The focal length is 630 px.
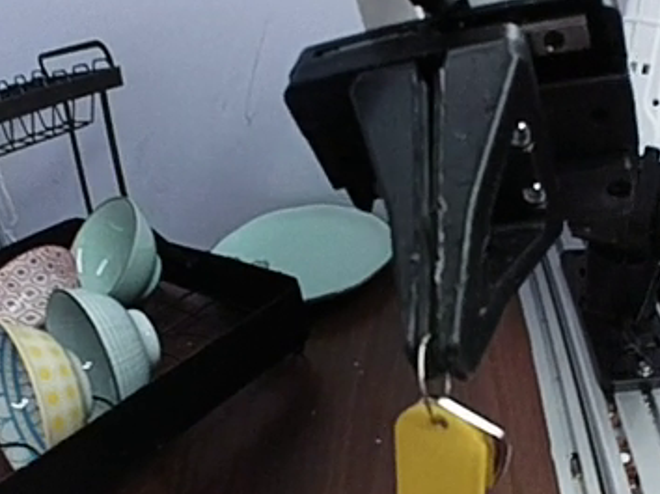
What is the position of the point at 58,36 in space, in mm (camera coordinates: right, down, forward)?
(-330, -252, 683)

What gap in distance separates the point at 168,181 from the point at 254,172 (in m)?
0.113

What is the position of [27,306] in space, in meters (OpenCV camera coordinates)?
(-0.299, 0.056, 0.569)

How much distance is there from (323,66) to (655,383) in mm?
373

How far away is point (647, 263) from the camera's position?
433mm

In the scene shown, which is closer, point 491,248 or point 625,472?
point 491,248

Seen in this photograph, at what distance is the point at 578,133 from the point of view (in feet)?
0.559

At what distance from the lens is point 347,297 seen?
587 mm

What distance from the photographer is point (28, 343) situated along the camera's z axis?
14.61 inches

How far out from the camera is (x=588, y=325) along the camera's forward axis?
48.4cm

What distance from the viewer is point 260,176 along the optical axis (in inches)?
28.78

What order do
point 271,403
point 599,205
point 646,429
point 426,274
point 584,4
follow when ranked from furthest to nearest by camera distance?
point 271,403
point 646,429
point 599,205
point 584,4
point 426,274

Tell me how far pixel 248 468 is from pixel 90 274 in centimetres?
29.5

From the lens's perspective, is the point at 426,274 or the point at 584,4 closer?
the point at 426,274

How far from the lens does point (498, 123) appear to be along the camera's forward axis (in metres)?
0.139

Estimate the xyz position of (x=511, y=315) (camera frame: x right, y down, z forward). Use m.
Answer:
(0.157, 0.060, 0.526)

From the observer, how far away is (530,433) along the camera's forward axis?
1.327 ft

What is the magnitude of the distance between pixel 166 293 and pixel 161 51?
0.273 metres

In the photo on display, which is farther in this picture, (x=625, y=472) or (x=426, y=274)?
(x=625, y=472)

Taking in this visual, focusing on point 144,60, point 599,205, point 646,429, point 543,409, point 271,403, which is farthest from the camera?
point 144,60

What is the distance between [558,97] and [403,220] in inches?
2.58

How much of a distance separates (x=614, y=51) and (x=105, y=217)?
536 mm

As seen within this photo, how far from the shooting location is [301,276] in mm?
637
